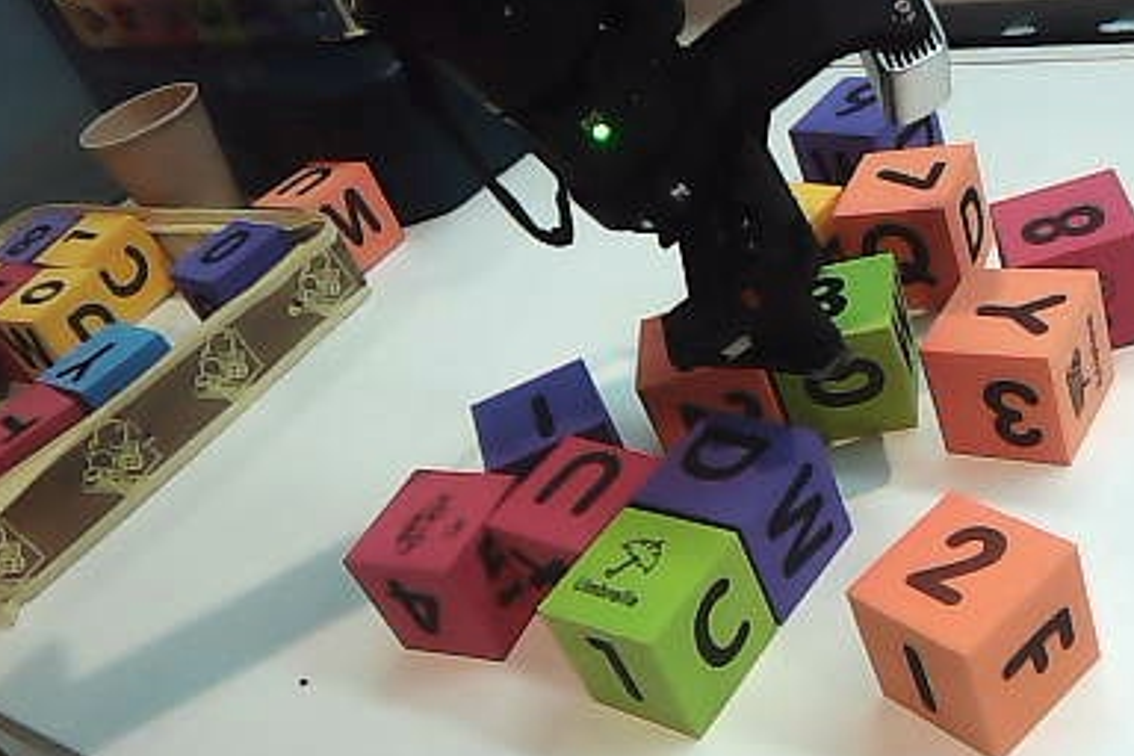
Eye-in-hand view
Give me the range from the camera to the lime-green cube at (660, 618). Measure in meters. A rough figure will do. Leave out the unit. 0.42
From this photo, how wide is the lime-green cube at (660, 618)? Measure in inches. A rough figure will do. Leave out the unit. 3
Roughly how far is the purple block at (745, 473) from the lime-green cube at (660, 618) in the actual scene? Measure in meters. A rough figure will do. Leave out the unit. 0.07
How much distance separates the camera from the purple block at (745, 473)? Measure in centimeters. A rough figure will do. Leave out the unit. 46
